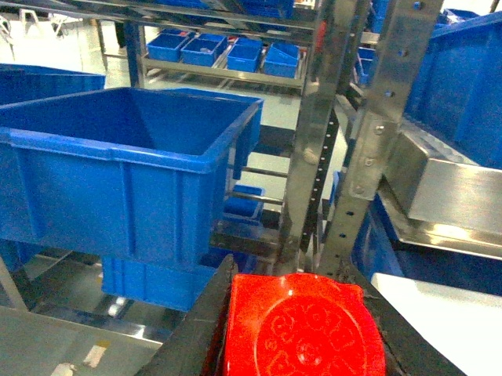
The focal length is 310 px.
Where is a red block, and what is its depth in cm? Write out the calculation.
Location: (301, 334)
Endpoints: (227, 324), (376, 324)
Apparent size = 376 - 227 = 149 px
Actual size: about 3.2 cm
Depth = focal length * actual size / apparent size = 310 * 3.2 / 149 = 6.7 cm
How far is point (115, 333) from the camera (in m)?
0.80
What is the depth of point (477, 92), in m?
0.41
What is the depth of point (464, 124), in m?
0.43
